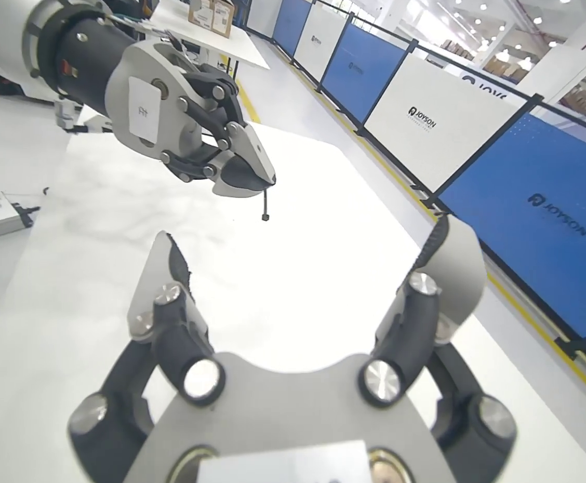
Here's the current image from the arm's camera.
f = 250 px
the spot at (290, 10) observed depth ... 3.81 m
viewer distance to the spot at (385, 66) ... 2.48 m
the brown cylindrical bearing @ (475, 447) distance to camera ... brown cylindrical bearing not visible
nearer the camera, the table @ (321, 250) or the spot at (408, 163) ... the table @ (321, 250)
